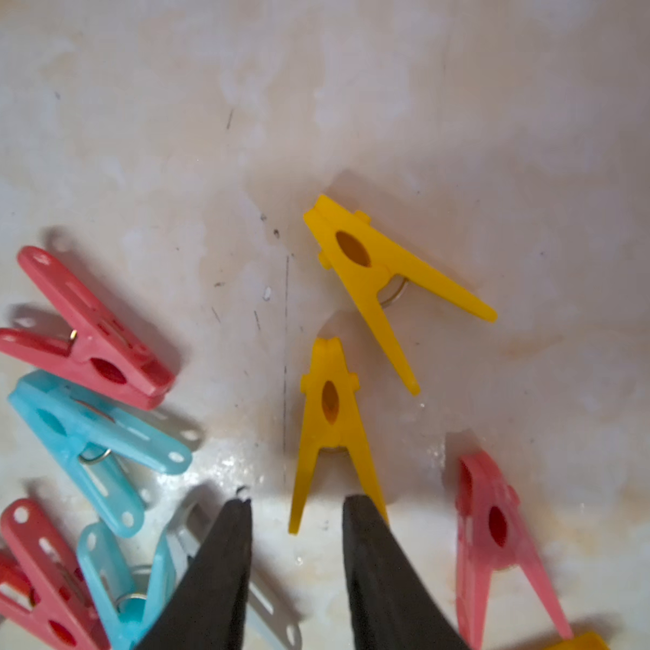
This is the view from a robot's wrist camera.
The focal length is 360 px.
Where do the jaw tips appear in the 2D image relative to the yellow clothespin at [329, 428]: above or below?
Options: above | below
below

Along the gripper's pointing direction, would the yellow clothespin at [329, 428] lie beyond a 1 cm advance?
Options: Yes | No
Yes

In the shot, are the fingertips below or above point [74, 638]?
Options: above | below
above

